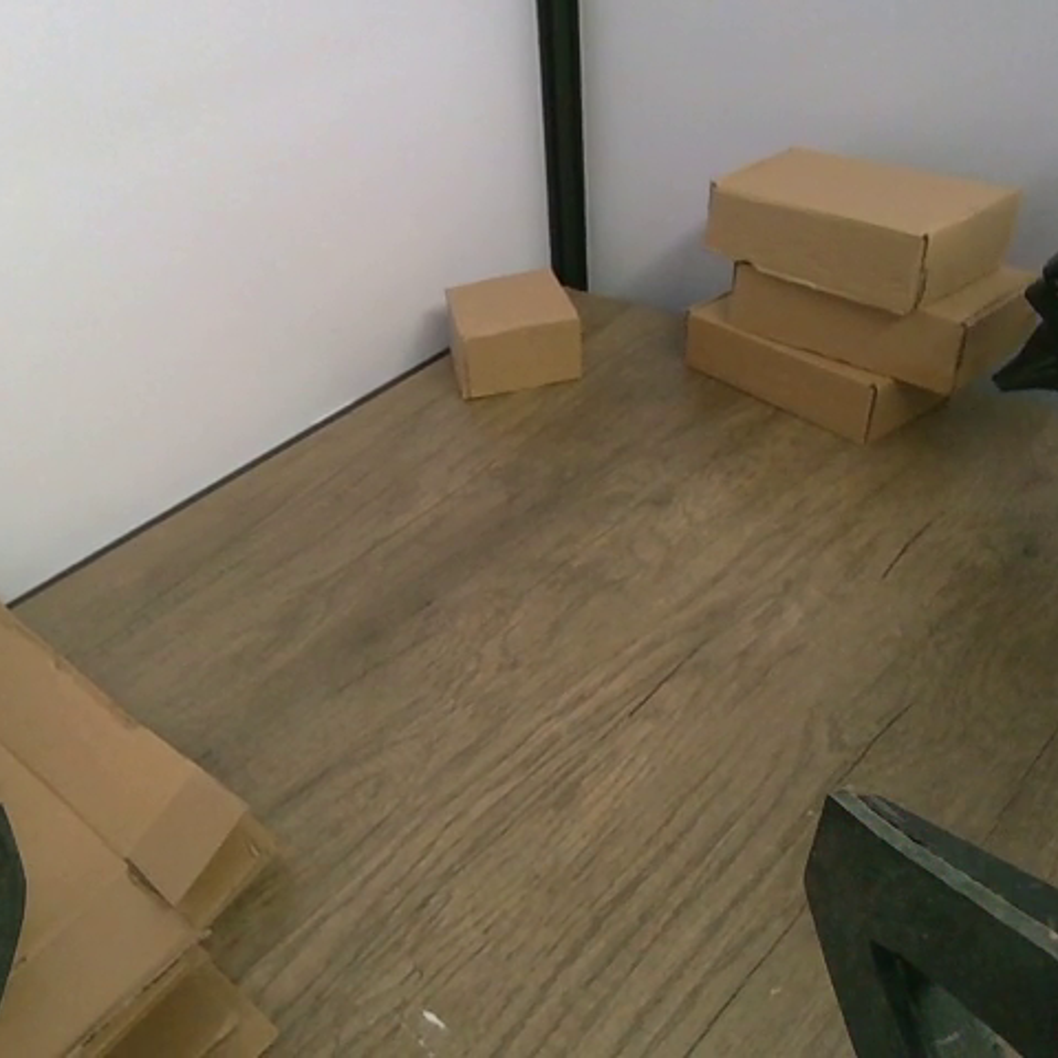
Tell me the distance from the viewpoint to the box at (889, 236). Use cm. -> 55.0 centimetres
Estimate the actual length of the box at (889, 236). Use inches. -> 7.9 inches
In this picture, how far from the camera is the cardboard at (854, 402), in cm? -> 61.9 centimetres
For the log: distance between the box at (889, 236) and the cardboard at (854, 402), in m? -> 0.119 metres
